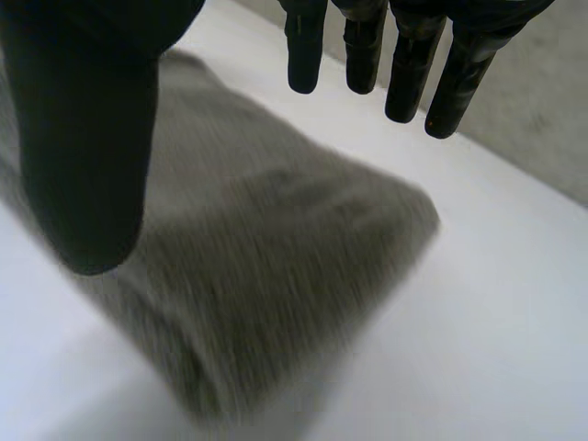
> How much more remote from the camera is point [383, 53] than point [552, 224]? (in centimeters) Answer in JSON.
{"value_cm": 19.3}
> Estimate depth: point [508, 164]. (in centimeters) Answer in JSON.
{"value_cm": 59.8}
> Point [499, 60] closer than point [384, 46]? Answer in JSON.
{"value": true}
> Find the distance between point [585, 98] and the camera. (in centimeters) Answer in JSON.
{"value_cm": 52.5}
